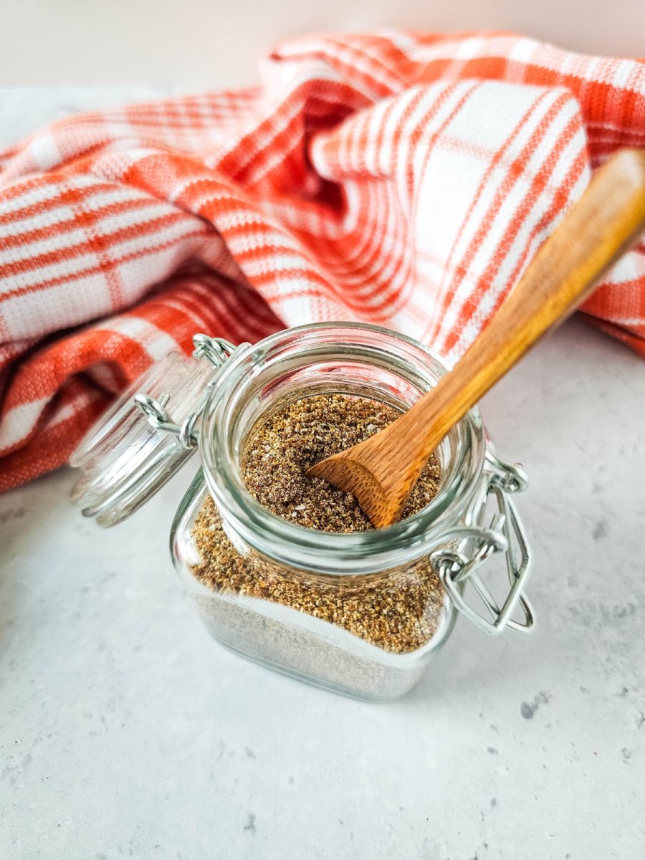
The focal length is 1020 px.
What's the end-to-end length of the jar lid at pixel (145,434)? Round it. approx. 2 in
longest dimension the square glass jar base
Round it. approx. 2 in
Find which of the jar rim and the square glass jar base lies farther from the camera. the square glass jar base
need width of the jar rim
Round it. approx. 2 in
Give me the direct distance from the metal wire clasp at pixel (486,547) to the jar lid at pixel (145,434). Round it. approx. 3 in
